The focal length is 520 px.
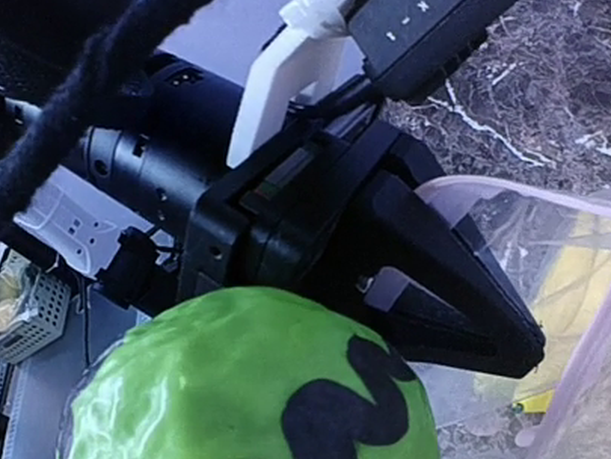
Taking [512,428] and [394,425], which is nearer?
[394,425]

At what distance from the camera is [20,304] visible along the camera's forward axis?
2.613ft

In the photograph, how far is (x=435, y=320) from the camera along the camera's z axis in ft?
0.545

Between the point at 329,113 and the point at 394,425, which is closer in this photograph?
the point at 394,425

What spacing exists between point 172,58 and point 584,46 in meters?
0.497

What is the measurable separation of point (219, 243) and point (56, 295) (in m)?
0.850

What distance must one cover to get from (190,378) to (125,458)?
0.017 m

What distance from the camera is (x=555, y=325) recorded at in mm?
340

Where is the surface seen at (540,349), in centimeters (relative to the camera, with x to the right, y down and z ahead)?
(7.4, 3.6, 14.7)

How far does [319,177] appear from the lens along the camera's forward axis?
13.1 centimetres

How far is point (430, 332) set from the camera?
6.34 inches

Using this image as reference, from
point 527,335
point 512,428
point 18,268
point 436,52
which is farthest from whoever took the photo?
point 18,268

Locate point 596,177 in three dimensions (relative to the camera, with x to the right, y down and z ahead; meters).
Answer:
(0.253, -0.047, 0.401)

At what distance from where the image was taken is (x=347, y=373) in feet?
0.285

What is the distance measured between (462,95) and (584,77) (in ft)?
0.479

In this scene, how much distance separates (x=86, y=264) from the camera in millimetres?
513

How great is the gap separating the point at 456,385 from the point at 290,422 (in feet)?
1.053

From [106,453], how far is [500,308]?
111 millimetres

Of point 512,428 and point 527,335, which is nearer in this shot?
point 527,335

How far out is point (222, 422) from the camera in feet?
0.240

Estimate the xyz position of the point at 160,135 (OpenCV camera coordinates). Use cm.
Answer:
(-4.3, -2.9, 15.0)

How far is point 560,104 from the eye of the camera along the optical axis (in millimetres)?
469

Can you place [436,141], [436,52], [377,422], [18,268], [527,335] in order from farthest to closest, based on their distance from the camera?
[18,268] → [436,141] → [527,335] → [436,52] → [377,422]
